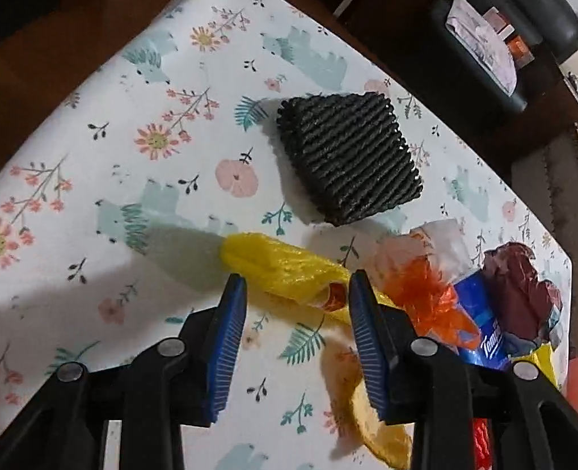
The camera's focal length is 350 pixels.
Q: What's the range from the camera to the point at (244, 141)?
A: The estimated depth of the point at (244, 141) from the camera is 0.18 meters.
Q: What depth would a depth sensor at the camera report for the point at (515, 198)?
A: The distance from the camera to the point at (515, 198) is 0.31 meters.
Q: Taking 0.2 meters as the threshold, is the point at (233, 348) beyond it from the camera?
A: No.
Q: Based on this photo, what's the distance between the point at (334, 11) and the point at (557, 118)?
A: A string stretched from the point at (334, 11) to the point at (557, 118) would measure 0.99 meters.
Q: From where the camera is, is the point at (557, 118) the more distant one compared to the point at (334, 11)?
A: No.
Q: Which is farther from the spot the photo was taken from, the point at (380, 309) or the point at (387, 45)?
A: Ranking the point at (380, 309) and the point at (387, 45) by depth, the farther comes out as the point at (387, 45).
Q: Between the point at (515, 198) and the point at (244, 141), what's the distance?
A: The point at (515, 198) and the point at (244, 141) are 0.29 meters apart.
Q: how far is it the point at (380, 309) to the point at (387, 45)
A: The point at (380, 309) and the point at (387, 45) are 1.30 meters apart.
